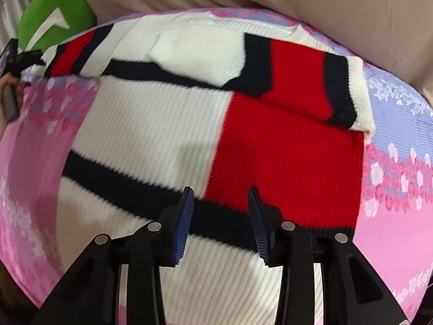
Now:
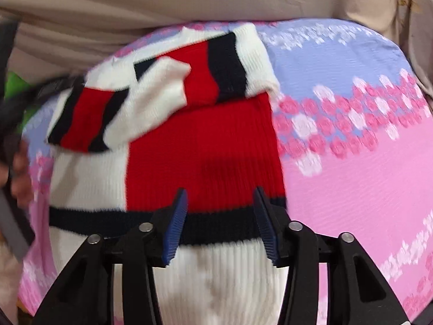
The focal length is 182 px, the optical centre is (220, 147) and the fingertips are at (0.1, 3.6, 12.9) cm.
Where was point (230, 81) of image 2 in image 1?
[342, 108]
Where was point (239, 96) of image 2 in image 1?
[344, 125]
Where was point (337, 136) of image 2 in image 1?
[391, 192]
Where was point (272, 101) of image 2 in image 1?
[362, 141]
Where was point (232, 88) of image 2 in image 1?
[344, 117]
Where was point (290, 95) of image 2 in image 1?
[374, 143]
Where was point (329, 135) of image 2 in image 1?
[387, 189]
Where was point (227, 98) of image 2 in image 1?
[333, 122]
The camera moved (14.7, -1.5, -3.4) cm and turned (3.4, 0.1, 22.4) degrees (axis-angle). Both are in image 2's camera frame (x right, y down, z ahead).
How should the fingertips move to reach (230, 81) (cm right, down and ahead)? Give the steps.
Same point in image 1: (342, 108)
Lens distortion: too large to triangulate
Estimated depth: about 29.9 cm
Right of the camera: about 1.7 cm
Down from the camera: about -11.4 cm
From the fingertips = (right, down, depth) - fingertips = (1.7, -11.4, 29.9) - (0.1, 3.6, 12.9) = (1.6, -15.0, 17.0) cm
Would the fingertips close on that exact spot? no
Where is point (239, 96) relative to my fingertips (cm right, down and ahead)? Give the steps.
Same point in image 1: (344, 125)
Lens distortion: too large to triangulate
Estimated depth: about 29.0 cm
Right of the camera: about 3.1 cm
Down from the camera: about -8.4 cm
From the fingertips = (right, down, depth) - fingertips = (3.1, -8.4, 29.0) - (0.1, 3.6, 12.9) = (3.0, -12.0, 16.1) cm
Would the fingertips close on that exact spot? no
